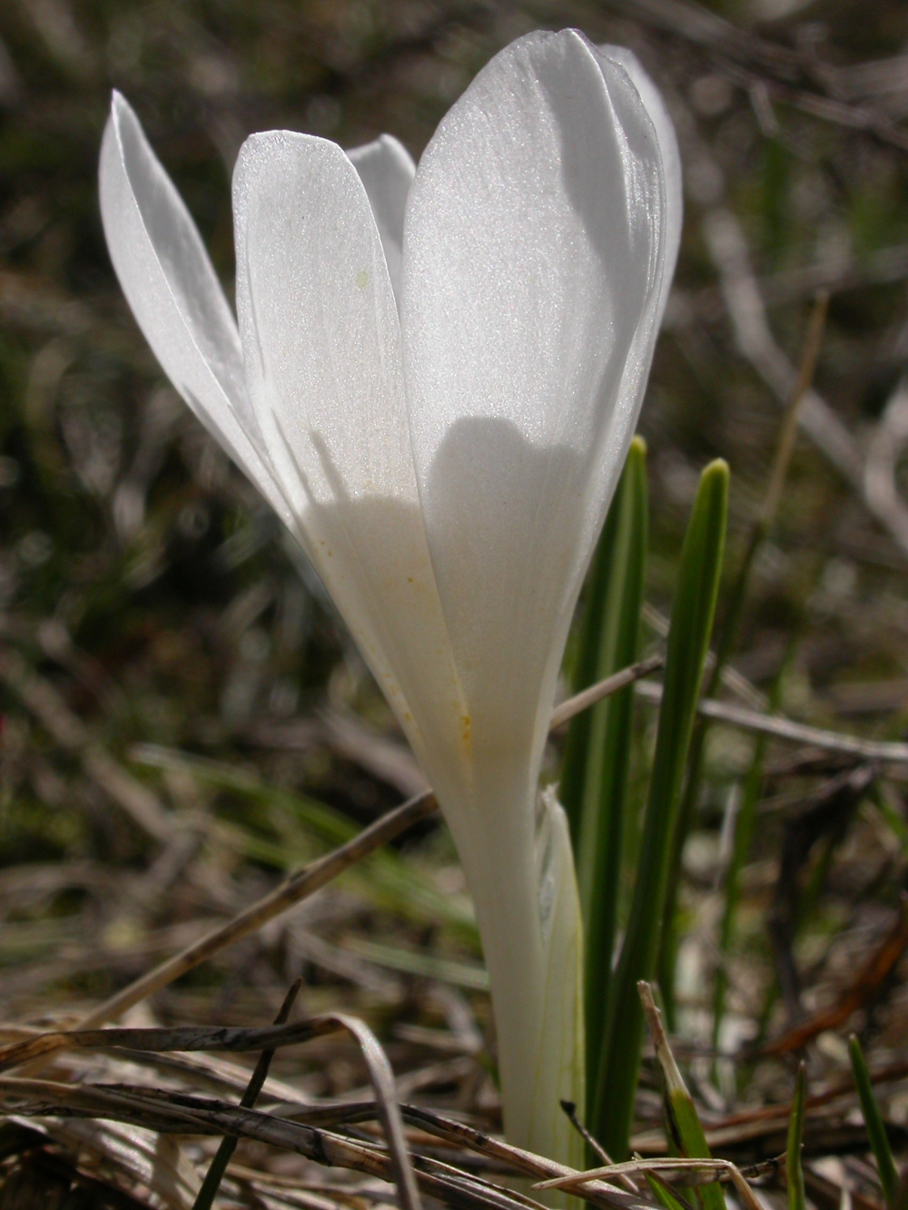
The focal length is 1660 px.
farther of the narrow green leaf blade seen at (664, 803) and the blade of grass seen at (732, 636)	The blade of grass
physical length of the narrow green leaf blade seen at (664, 803)	0.05 m
